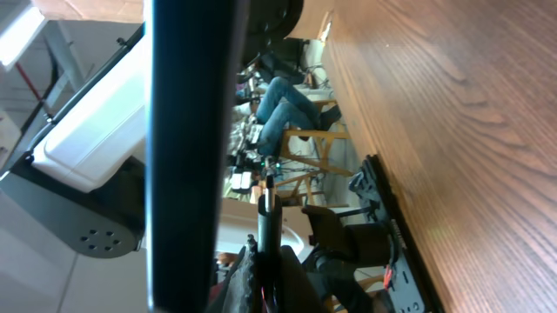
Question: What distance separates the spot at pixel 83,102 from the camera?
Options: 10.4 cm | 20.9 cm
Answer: 20.9 cm

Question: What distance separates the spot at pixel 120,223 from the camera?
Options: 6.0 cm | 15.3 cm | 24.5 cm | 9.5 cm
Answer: 24.5 cm

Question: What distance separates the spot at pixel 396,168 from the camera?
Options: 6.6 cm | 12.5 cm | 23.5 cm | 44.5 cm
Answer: 44.5 cm

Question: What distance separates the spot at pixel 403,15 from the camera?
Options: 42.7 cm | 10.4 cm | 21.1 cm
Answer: 42.7 cm

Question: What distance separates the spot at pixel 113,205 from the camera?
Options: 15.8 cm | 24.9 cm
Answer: 24.9 cm

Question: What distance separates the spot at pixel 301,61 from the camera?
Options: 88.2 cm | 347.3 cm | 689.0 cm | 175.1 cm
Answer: 347.3 cm

